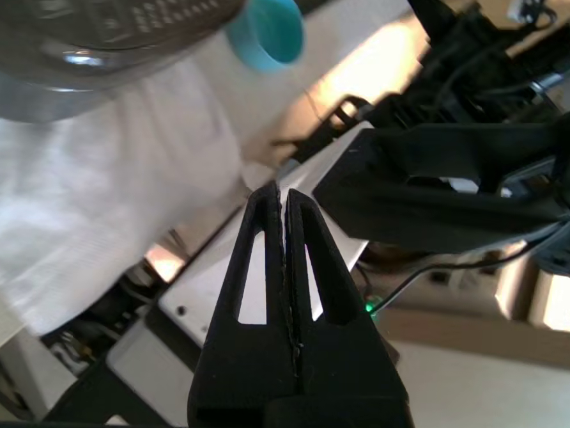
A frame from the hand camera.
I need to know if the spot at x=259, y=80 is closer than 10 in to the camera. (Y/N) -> N
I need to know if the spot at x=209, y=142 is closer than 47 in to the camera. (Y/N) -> Y
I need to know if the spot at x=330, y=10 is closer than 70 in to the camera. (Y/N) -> Y
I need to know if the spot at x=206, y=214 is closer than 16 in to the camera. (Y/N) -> N
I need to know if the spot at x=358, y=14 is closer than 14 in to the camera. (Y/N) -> N
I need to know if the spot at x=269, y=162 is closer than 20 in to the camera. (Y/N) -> N
